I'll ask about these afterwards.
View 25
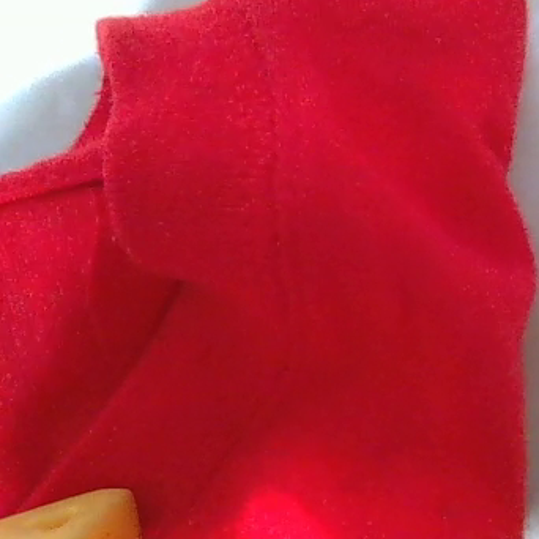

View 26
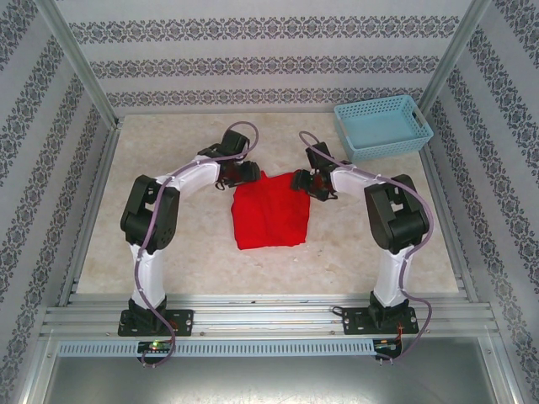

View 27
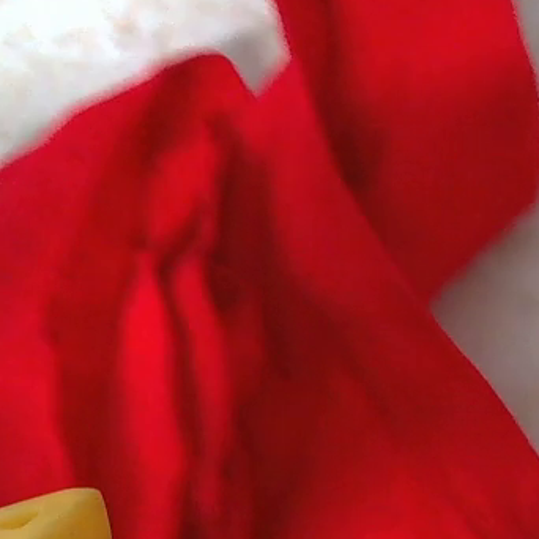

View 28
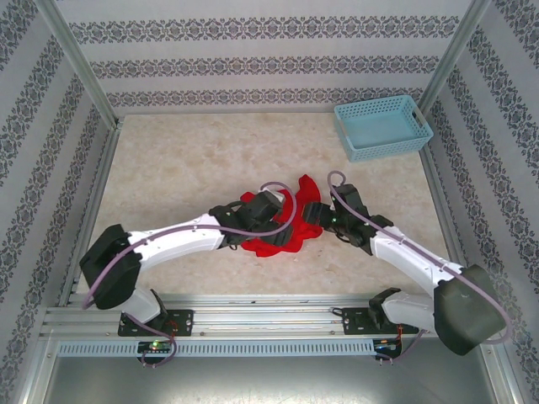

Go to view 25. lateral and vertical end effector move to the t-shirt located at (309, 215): Left 0.5 cm; up 4.5 cm
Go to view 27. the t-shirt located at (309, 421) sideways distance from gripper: Left 0.8 cm
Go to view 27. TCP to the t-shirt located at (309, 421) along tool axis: 6.0 cm
